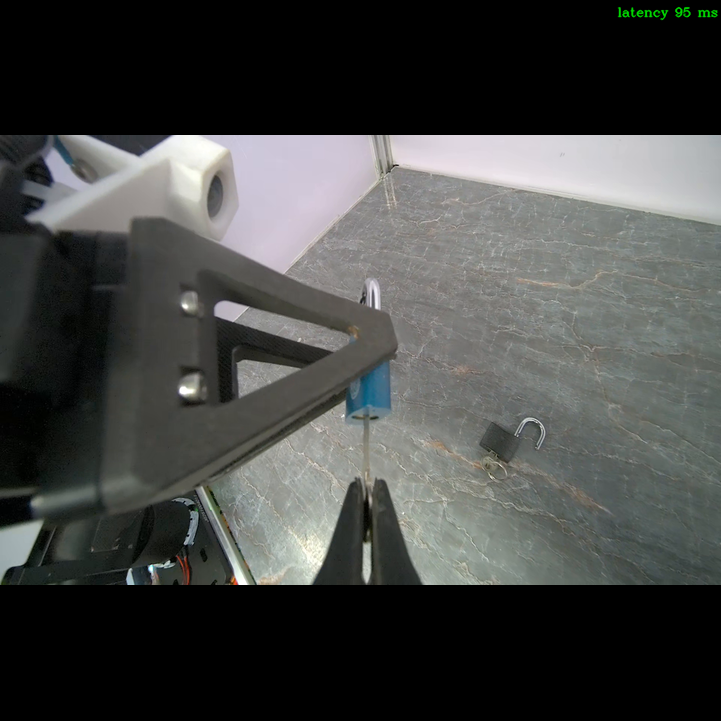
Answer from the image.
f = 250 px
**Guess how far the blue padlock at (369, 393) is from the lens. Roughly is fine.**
Around 0.09 metres.

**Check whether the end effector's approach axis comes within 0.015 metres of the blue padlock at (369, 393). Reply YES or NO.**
NO.

